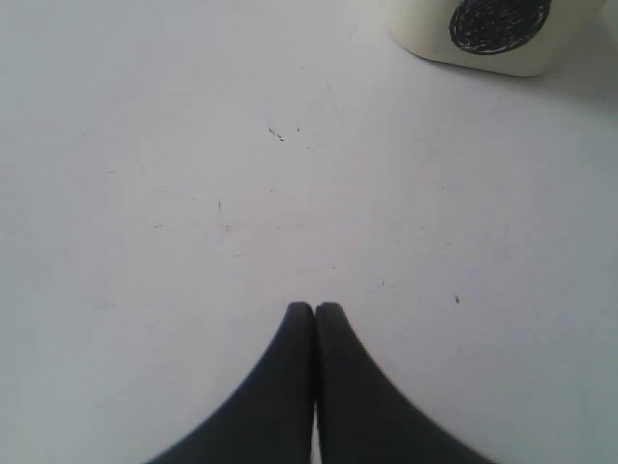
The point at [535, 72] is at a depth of 443 millimetres.
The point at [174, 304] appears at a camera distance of 242 millimetres.
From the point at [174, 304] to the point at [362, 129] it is 200 millimetres.
